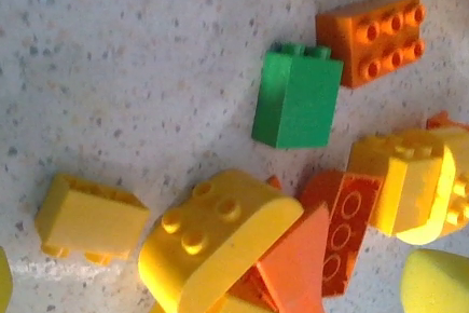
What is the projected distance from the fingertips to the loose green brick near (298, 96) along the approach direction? 8.7cm
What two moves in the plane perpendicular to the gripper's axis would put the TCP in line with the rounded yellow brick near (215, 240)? 0.4cm to the right, 3.3cm down
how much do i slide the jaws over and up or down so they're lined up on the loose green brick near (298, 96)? 3.7cm to the right, 0.2cm up
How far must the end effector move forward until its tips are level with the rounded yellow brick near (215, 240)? 4.3cm
